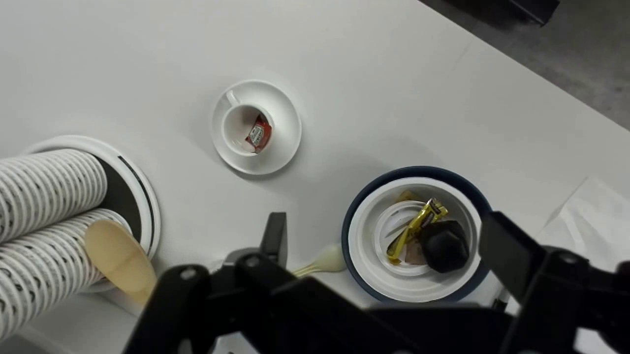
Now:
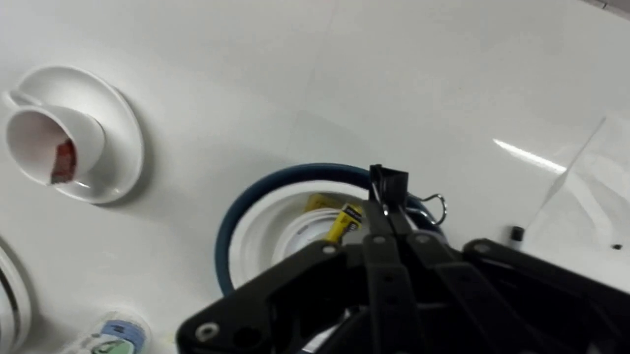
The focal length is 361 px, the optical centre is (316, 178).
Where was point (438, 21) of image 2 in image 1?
[500, 103]
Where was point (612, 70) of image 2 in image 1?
[593, 149]
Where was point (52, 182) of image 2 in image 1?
[254, 151]
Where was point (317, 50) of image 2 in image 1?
[426, 105]
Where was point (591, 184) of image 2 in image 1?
[575, 216]
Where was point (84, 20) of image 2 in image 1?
[282, 58]
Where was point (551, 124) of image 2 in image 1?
[556, 175]
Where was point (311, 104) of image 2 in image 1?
[413, 136]
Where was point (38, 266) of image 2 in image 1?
[175, 216]
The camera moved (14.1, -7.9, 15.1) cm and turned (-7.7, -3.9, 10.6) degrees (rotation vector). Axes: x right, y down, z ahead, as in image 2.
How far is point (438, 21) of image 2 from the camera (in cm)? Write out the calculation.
In image 1: (500, 103)
Lens distortion: small
Without the rotation = (500, 103) rotated by (7.7, 3.9, -10.6) degrees = (518, 8)
Disparity in x = 518 - 438 = 80 px
Pixels from centre = 518 - 316 = 202 px
Depth = (focal length * move right - pixels from centre * move ahead) / disparity = (361 * 14.1 - 202 * 15.1) / 80 = (5090.1 - 3050.2) / 80 = 2039.9 / 80 = 25.5 cm
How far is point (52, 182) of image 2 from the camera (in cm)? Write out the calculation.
In image 1: (254, 151)
Lens distortion: small
Without the rotation = (254, 151) rotated by (7.7, 3.9, -10.6) degrees = (270, 112)
Disparity in x = 270 - 52 = 218 px
Pixels from centre = 270 - 316 = -46 px
Depth = (focal length * move right - pixels from centre * move ahead) / disparity = (361 * 14.1 - (-46) * 15.1) / 218 = (5090.1 - (-694.6)) / 218 = 5784.7 / 218 = 26.5 cm
